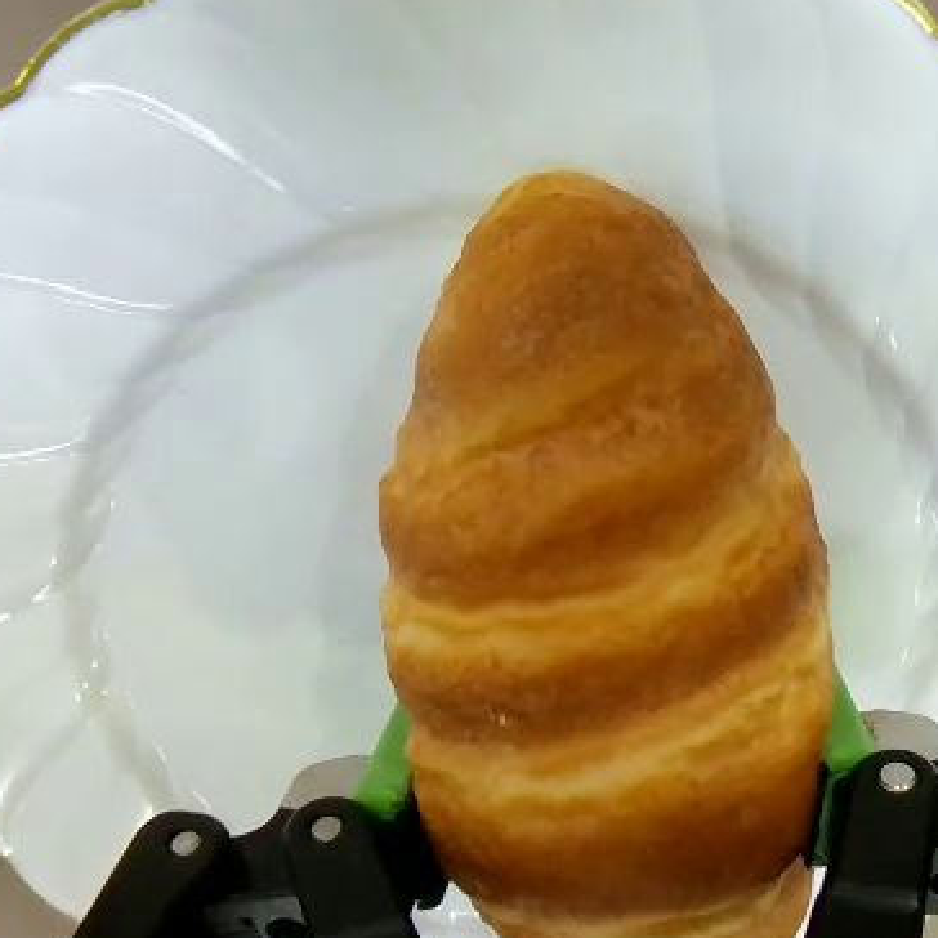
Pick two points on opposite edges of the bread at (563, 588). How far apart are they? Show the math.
Actual size ≈ 5.4 cm
Edges: (381, 599), (826, 573)
Apparent size = √((826 - 381)² + (599 - 573)²) = 446 px
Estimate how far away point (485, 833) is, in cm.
10.2
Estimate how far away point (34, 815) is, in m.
0.146
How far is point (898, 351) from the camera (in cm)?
12.2
